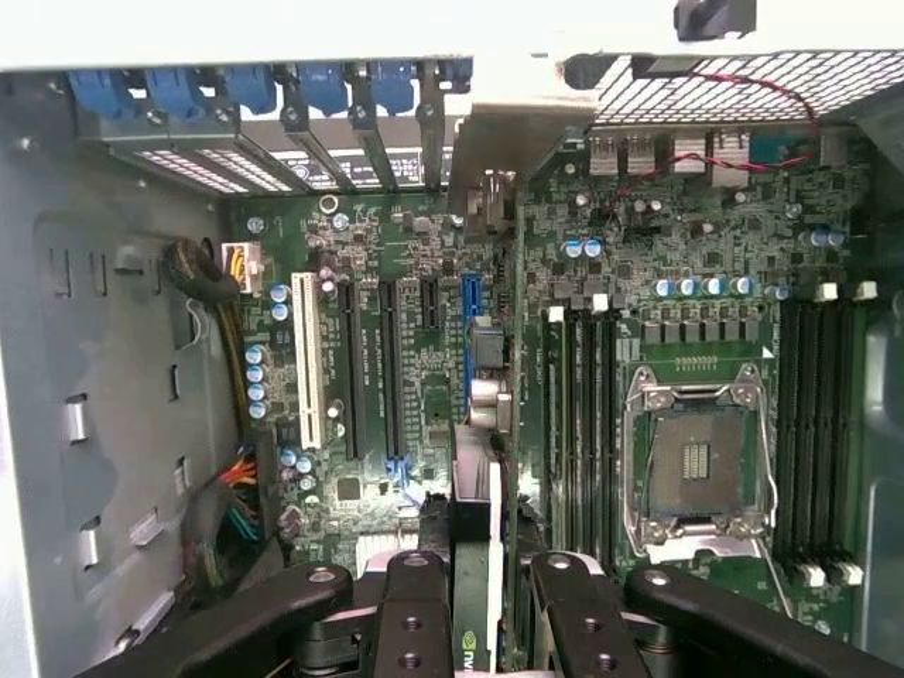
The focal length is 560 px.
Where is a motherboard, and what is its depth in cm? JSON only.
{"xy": [688, 349], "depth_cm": 28.6}
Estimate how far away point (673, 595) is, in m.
0.093
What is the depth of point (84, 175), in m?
0.168
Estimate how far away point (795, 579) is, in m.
0.286
